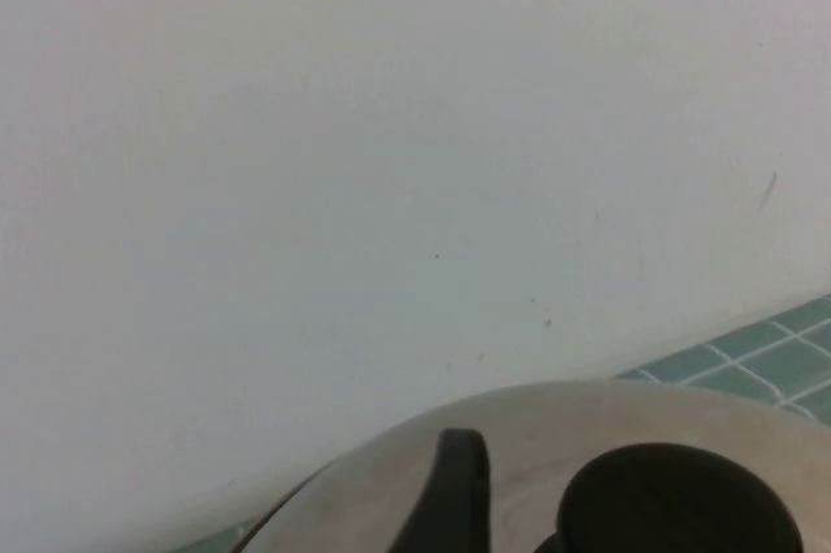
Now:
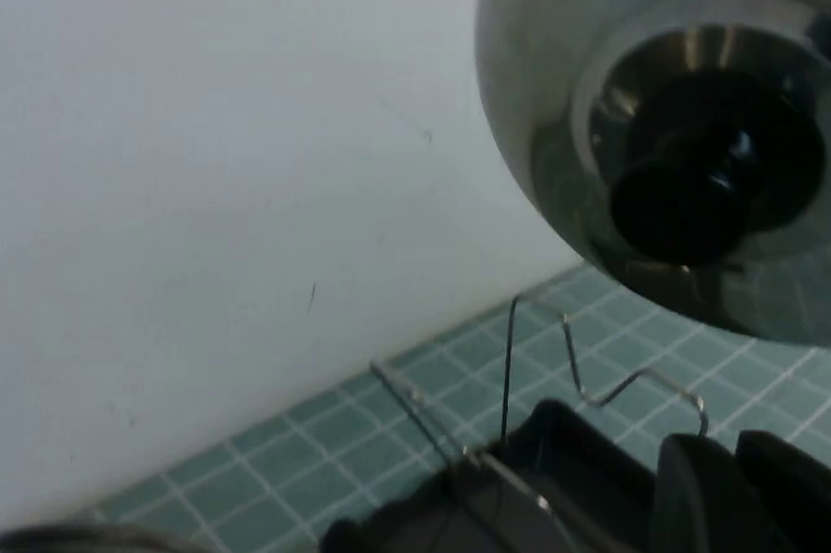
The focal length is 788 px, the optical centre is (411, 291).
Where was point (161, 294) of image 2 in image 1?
[604, 177]
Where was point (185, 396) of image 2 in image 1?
[600, 313]
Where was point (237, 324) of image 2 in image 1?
[671, 229]
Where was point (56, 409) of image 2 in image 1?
[478, 305]
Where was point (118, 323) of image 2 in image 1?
[555, 207]
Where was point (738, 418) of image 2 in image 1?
out of view
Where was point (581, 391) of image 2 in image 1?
out of view
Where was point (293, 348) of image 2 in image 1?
[721, 271]
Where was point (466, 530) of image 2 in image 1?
out of view
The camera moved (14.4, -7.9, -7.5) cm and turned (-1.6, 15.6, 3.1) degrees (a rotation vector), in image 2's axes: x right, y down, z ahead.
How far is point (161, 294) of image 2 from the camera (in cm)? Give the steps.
Same point in image 1: (604, 177)
Lens distortion: small
With the camera's turn undone = (604, 177) rotated by (1.6, -15.6, -3.1) degrees = (379, 153)
Disparity in x = 379 - 161 = 218 px
Pixels from centre = 379 - 411 = -32 px
Depth = (focal length * move right - pixels from centre * move ahead) / disparity = (788 * 14.4 - (-32) * (-7.5)) / 218 = (11347.2 - 240) / 218 = 11107.2 / 218 = 51.0 cm
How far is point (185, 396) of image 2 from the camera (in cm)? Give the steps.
Same point in image 1: (600, 313)
Lens distortion: small
With the camera's turn undone = (600, 313) rotated by (1.6, -15.6, -3.1) degrees = (382, 286)
Disparity in x = 382 - 185 = 197 px
Pixels from centre = 382 - 411 = -29 px
Depth = (focal length * move right - pixels from centre * move ahead) / disparity = (788 * 14.4 - (-29) * (-7.5)) / 197 = (11347.2 - 217.5) / 197 = 11129.7 / 197 = 56.5 cm
